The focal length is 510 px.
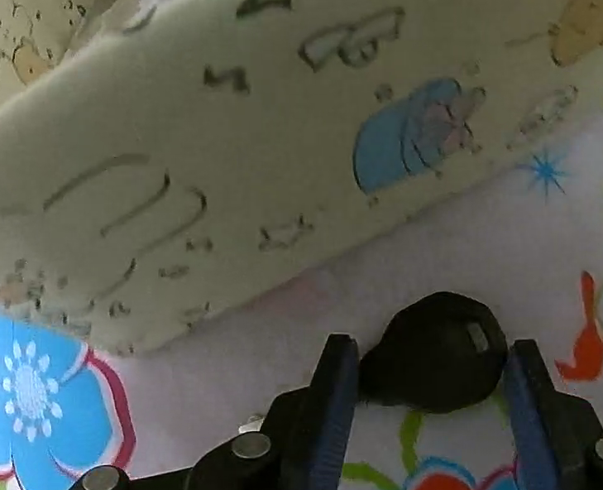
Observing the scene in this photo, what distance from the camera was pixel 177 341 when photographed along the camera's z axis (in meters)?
0.147

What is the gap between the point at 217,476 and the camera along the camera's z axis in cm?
7.2

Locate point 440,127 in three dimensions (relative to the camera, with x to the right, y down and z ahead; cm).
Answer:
(2.7, -2.3, 9.6)

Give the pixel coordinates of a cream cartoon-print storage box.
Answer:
(223, 105)

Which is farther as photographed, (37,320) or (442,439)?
(442,439)

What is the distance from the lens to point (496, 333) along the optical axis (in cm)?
11.8

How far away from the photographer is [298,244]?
117 millimetres

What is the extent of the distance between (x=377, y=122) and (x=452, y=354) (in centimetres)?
6.3

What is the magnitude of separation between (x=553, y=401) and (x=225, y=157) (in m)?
0.071

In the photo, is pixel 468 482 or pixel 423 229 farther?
pixel 423 229

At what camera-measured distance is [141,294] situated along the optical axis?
107 millimetres

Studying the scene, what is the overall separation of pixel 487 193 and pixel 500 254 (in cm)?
1.9

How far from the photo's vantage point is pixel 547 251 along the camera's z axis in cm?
12.9

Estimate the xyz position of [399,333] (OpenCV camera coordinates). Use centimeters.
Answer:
(2.4, 2.2, 12.4)

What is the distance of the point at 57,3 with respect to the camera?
15.8 centimetres

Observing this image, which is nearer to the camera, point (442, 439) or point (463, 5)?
point (463, 5)

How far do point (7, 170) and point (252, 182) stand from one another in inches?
1.66

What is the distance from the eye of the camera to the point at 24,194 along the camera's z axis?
0.066 metres
